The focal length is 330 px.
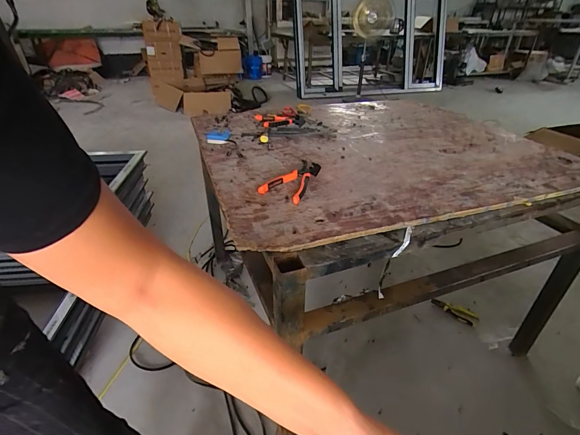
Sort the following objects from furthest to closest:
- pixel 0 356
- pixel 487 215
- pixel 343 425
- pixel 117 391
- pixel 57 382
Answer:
pixel 117 391, pixel 487 215, pixel 57 382, pixel 0 356, pixel 343 425

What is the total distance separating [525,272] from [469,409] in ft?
2.027

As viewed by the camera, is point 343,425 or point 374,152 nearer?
point 343,425

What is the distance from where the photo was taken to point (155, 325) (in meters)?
0.292

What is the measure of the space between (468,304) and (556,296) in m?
0.358

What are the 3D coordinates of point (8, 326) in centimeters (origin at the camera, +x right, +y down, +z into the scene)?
(-37.6, 14.5, 43.6)

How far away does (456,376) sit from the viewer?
118.0 centimetres

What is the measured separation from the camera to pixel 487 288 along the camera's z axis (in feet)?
4.674

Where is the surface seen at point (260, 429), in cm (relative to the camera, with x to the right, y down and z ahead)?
(-9.0, 65.6, 101.0)

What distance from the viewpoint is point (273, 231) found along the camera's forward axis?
613 millimetres

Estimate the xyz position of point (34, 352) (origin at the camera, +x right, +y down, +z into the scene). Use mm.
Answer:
(-363, 192, 463)

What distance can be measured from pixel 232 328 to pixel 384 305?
0.480 metres

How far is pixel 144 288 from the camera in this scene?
283 millimetres

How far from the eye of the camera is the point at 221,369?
296mm

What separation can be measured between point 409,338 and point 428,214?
788 millimetres

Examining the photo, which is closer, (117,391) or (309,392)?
(309,392)

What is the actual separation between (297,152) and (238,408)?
832 mm

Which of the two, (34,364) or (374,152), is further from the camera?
(374,152)

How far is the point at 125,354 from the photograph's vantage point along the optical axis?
123.4 cm

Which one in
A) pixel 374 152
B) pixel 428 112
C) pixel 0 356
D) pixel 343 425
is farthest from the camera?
pixel 428 112

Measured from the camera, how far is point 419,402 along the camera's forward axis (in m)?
1.175

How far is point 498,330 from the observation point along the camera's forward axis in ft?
4.290

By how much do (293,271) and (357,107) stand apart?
1.028m
